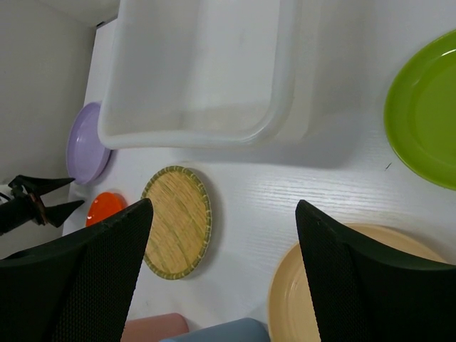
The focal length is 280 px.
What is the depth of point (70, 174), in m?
0.690
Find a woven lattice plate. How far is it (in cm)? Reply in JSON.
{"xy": [179, 236], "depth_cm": 44.5}
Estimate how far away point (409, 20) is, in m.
0.290
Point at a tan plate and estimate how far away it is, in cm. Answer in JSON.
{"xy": [292, 318], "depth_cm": 31.9}
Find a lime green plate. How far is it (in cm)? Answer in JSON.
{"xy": [420, 106], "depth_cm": 26.7}
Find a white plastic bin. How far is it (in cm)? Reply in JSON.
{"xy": [204, 70], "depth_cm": 46.9}
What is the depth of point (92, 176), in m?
0.631
